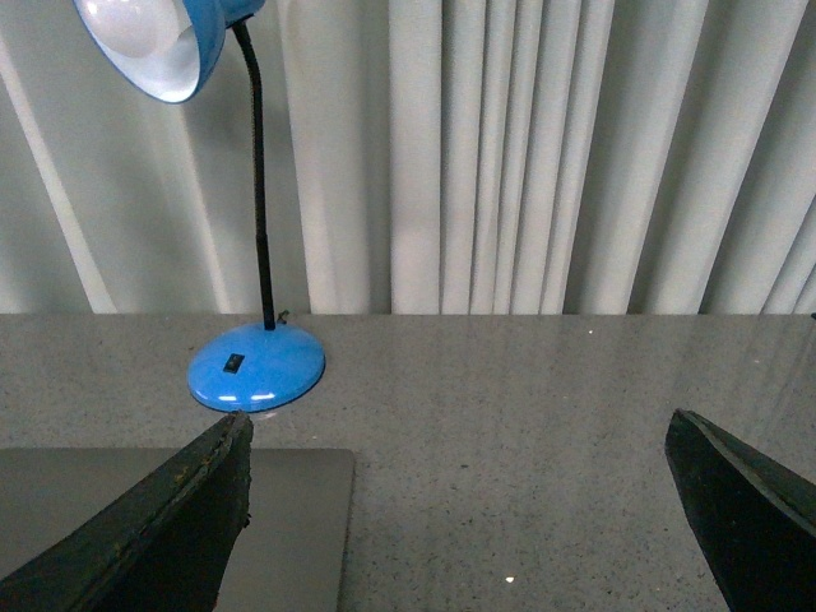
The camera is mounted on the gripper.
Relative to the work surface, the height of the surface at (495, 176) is 18 centimeters.
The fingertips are 25 centimeters off the work surface.
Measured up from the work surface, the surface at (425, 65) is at 29 centimeters.
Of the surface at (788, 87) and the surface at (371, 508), the surface at (788, 87) is higher.
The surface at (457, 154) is 20 centimeters above the work surface.
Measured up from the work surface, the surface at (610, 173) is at 17 centimeters.
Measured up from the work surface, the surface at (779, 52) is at 29 centimeters.
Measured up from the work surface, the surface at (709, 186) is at 16 centimeters.
